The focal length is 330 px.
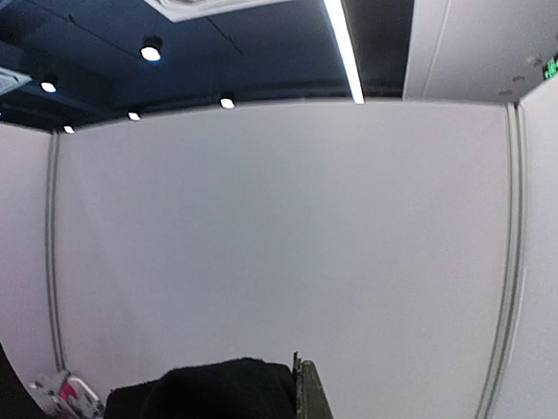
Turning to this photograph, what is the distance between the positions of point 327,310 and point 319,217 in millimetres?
184

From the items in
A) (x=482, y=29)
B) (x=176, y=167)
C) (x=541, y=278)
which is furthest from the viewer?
(x=482, y=29)

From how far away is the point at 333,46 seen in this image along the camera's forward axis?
2.984 metres

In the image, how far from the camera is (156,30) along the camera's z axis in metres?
2.772

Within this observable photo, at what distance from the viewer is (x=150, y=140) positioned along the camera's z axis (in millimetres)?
763

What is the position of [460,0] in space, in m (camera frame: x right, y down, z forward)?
(1.063, -1.222, 1.469)

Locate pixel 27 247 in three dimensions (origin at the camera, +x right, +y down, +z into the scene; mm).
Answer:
(-761, 113, 797)

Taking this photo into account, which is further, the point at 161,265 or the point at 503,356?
the point at 161,265

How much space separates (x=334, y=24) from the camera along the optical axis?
1902 mm

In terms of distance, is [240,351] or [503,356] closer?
[503,356]

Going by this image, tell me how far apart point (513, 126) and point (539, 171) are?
4.48 inches

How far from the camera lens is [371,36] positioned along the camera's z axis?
8.612ft

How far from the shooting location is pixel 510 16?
145.3 centimetres

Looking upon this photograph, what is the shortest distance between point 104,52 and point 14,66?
1055mm

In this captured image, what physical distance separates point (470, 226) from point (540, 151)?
0.193m

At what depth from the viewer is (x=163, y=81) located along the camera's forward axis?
11.609 ft

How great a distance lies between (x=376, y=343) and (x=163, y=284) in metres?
0.498

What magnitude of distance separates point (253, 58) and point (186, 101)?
0.874m

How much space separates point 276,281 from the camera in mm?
661

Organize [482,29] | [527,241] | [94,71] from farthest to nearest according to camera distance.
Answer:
[94,71] → [482,29] → [527,241]

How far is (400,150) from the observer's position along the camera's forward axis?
0.589 m

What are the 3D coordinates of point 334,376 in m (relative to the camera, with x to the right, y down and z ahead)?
(0.115, 0.342, 0.616)
